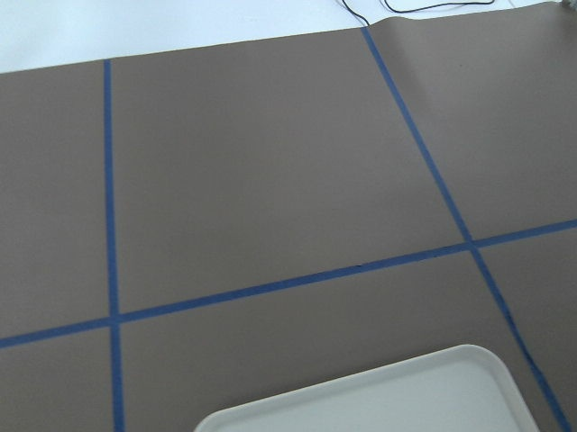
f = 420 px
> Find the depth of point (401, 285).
45.7 cm.
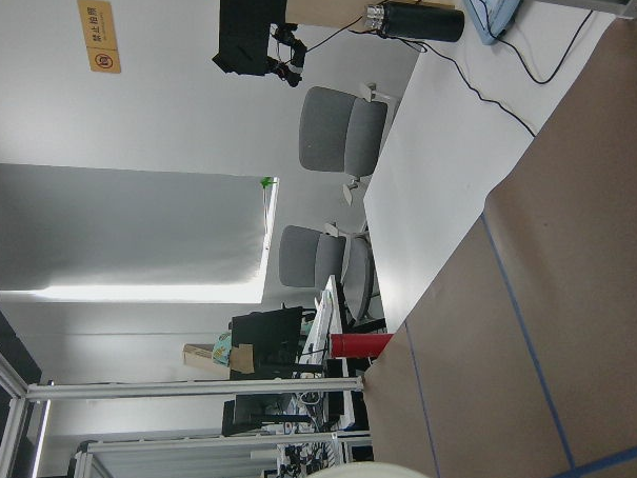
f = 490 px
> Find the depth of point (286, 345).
228.5 cm.
